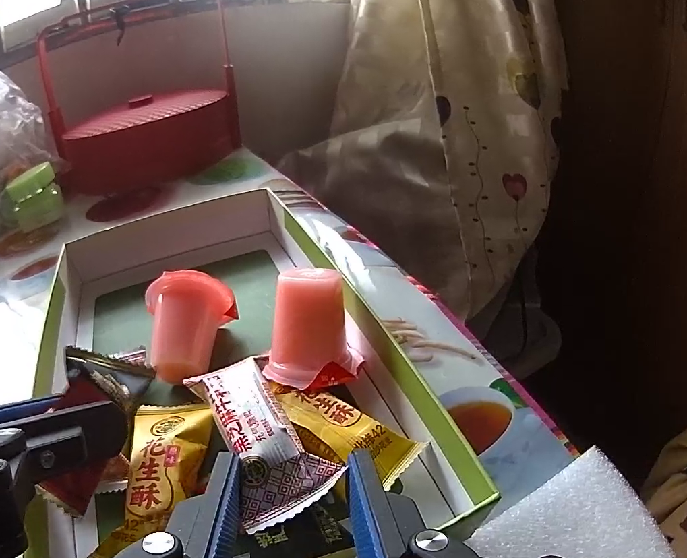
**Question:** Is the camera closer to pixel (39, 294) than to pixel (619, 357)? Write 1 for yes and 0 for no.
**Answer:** 1

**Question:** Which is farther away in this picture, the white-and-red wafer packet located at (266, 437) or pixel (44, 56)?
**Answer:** pixel (44, 56)

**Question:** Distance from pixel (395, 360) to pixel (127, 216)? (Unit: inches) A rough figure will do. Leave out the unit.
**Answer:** 12

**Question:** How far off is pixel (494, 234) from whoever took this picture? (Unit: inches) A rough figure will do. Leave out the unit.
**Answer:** 22

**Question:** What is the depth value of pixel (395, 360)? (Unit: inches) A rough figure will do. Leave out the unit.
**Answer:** 6

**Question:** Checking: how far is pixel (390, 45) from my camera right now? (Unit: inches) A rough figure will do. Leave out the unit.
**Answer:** 25

